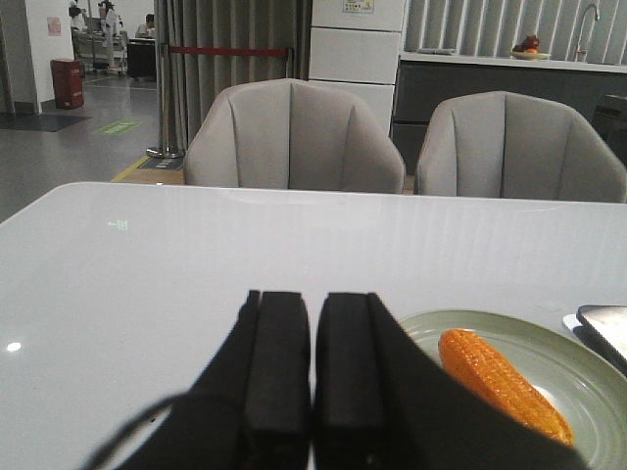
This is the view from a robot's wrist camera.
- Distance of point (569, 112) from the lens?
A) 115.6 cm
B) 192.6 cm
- A
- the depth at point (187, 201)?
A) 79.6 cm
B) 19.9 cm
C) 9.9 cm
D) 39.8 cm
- A
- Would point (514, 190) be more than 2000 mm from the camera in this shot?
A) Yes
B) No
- B
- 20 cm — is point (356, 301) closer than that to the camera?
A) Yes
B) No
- A
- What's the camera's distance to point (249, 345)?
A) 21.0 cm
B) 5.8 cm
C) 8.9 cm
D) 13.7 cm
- C
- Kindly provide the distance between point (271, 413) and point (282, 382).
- 0.7 cm
